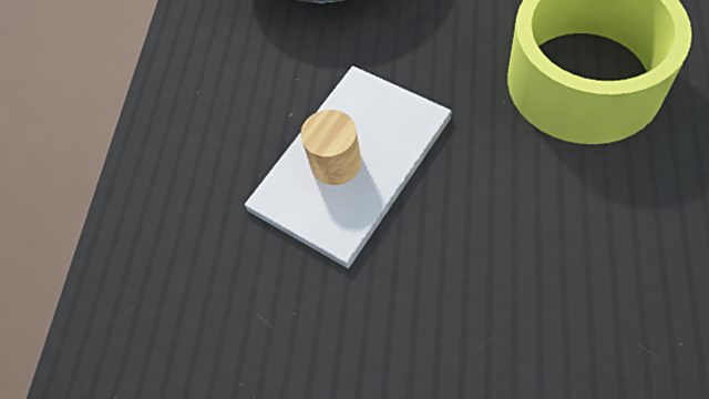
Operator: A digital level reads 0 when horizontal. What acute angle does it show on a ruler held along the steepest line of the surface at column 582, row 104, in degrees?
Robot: 90
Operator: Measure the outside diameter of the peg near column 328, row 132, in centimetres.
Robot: 3.0
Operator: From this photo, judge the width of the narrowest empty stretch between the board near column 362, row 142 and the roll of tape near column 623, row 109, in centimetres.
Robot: 4.0
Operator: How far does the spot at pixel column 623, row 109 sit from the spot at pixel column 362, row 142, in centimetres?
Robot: 14.5
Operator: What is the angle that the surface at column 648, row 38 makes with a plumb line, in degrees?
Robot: 0
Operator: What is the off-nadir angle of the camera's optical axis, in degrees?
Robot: 29
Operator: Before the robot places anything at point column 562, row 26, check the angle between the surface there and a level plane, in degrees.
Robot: 90
